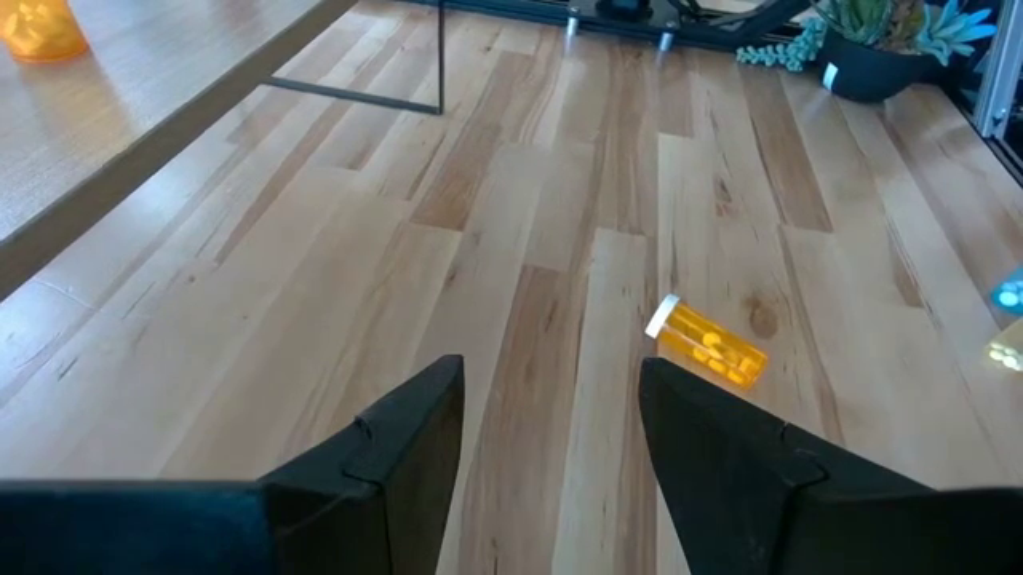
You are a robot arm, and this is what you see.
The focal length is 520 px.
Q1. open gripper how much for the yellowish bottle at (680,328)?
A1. 0.9 inches.

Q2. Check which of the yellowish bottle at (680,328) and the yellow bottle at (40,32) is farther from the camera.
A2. The yellowish bottle.

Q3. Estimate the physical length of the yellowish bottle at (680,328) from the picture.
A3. 2.5 inches.

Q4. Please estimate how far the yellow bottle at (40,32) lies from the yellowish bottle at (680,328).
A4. 12.0 inches.

